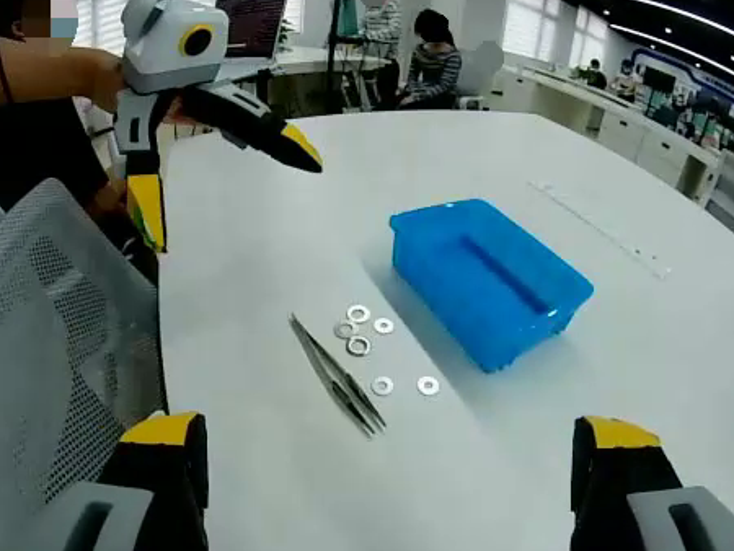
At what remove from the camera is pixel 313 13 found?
3349 millimetres

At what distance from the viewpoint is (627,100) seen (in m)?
3.549

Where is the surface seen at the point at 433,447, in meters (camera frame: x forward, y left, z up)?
(0.201, -0.041, -0.112)

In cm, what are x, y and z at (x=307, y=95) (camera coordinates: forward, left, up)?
(251.6, 50.7, 146.0)

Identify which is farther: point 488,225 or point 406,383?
point 488,225

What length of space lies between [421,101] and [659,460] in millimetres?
2328

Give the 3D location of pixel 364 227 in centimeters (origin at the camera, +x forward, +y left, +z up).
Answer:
(39.1, 0.3, 5.5)

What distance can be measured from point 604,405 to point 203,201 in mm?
507

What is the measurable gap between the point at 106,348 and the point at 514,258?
38.4 cm

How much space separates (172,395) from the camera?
0.214 m

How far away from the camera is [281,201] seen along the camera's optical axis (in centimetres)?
42.9

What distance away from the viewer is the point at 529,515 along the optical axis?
0.159 m

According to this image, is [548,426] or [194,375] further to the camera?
[194,375]

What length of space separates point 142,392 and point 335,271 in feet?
0.687

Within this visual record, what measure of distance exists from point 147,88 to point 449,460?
0.321 m

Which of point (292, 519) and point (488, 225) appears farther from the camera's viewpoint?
point (488, 225)

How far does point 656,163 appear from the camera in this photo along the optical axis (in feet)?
5.468

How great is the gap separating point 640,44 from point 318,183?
7733 mm

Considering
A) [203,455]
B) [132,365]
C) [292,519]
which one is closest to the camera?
[203,455]

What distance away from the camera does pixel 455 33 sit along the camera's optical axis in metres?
3.341

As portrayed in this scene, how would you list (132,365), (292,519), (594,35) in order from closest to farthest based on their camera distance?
(292,519)
(132,365)
(594,35)

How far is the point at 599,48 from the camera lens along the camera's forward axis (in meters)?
4.368

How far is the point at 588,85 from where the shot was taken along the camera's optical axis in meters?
3.588
